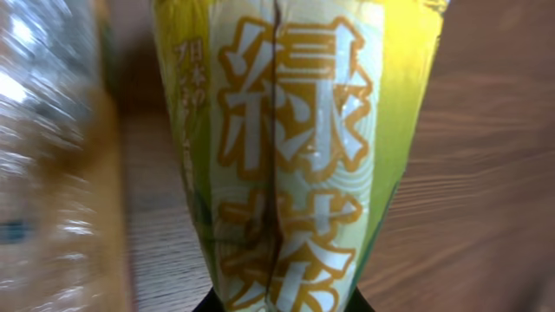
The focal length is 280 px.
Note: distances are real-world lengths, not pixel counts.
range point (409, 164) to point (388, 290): 11.4 cm.
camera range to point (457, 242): 27.4 cm.
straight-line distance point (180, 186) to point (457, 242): 26.6 cm.
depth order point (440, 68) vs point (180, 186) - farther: Point (440, 68).
